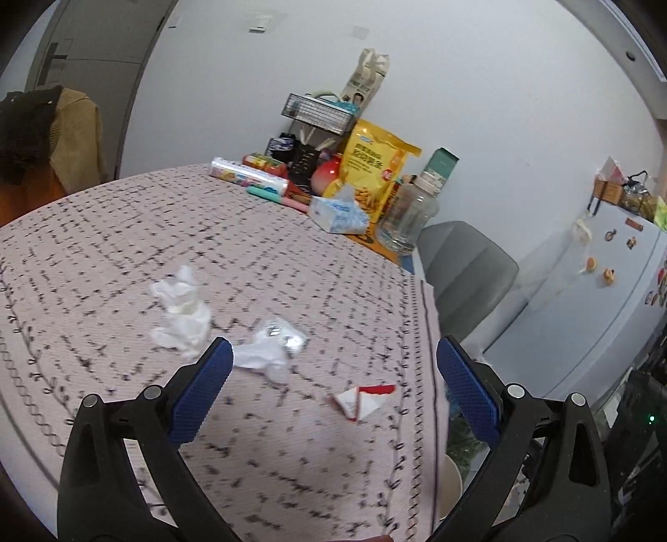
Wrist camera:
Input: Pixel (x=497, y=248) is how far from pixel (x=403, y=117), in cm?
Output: ~62.0 cm.
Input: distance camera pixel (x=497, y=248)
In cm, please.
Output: ~80.6 cm.
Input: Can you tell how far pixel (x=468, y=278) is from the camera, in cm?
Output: ~82.8 cm.
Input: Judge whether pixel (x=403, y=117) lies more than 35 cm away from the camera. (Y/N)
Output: Y.
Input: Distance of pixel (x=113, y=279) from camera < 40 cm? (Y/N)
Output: Y.
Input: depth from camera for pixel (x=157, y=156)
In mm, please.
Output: ~1156 mm.
